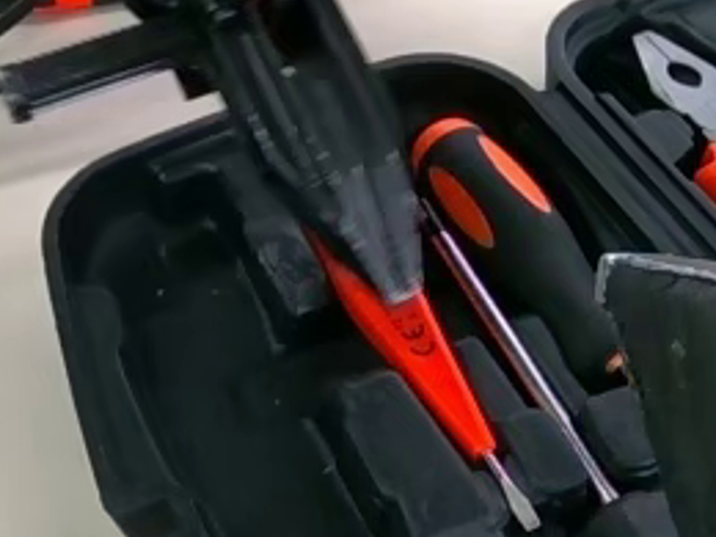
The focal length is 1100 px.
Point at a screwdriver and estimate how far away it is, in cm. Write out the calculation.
Location: (530, 257)
Opposite edges: (484, 281), (566, 225)
Size in the image = sqrt((566 - 484)^2 + (281 - 225)^2) = 99 px
Real size ≈ 2.4 cm
Distance = focal length * real size / size in the image = 1100 * 2.4 / 99 = 26.7 cm
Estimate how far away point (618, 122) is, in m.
0.285
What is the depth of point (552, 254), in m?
0.261
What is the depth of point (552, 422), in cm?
23.2
